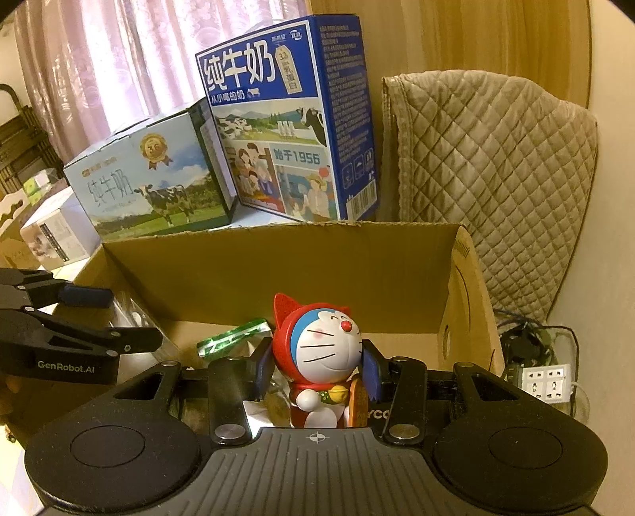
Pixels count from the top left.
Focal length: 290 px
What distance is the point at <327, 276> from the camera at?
About 23.3 centimetres
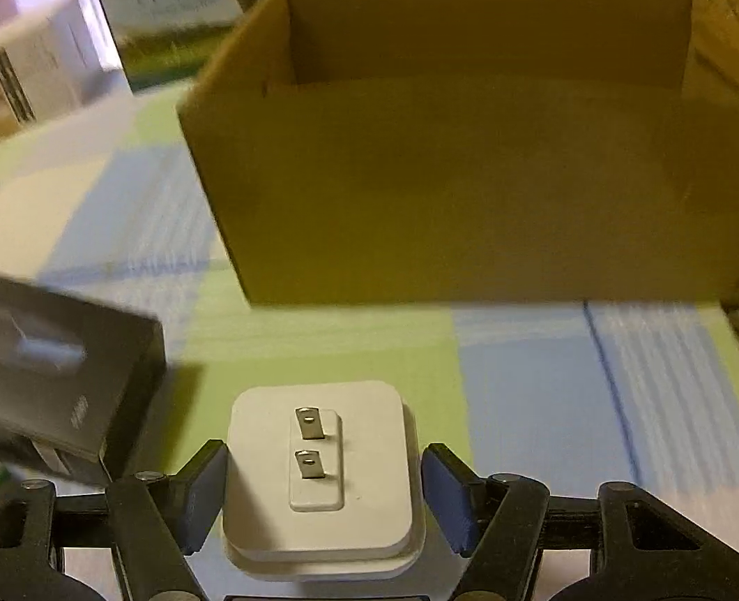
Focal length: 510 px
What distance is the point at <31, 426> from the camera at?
About 18.6 centimetres
